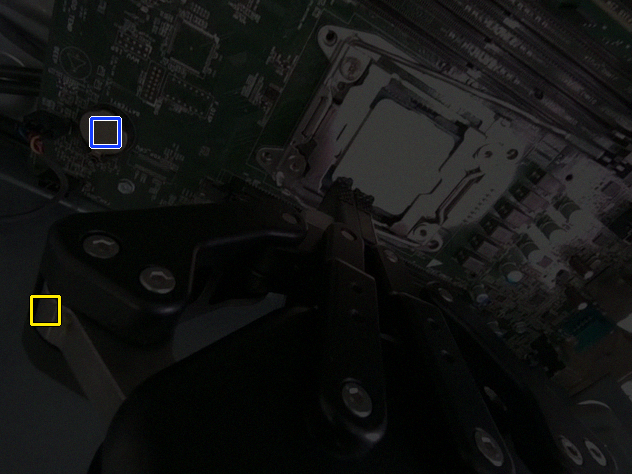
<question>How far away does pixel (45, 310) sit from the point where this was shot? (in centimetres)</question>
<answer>7.4</answer>
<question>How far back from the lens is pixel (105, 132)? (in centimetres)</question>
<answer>16.6</answer>
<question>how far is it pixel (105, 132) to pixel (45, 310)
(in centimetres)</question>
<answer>11.5</answer>
